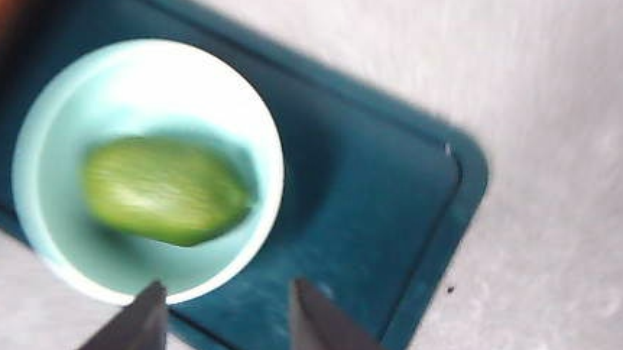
<question>Quick one: is the pale teal bowl at 41,162 leftward of the tool tip? True or false?</question>
<answer>true</answer>
<question>Question for the scene: gripper goes 90 millimeters ahead in its facing direction — is the avocado at 169,188 still beyond it? True or false?</question>
<answer>true</answer>
<question>Depth of the pale teal bowl at 41,162 from the viewer? Roughly is fine.</question>
<answer>305 millimeters</answer>
